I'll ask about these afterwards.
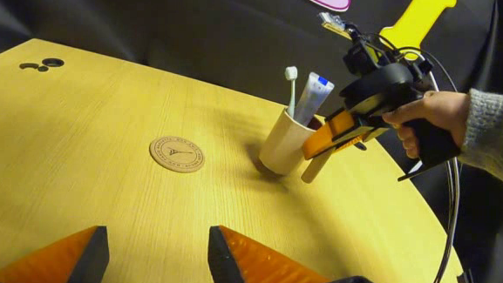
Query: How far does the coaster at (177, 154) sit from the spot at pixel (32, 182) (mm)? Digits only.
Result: 228
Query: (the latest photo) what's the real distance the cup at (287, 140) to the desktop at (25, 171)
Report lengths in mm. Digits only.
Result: 376
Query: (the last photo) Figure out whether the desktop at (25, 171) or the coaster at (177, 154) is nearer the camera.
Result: desktop
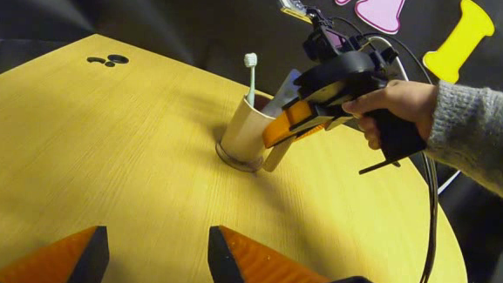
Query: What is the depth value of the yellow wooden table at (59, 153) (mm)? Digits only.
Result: 291
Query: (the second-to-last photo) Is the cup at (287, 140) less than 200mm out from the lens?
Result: No.
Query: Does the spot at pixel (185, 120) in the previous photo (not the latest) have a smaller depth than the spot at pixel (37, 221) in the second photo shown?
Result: No.
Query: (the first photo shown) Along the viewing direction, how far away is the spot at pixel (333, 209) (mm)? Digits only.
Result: 471
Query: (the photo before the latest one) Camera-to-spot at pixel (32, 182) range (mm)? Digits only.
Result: 248
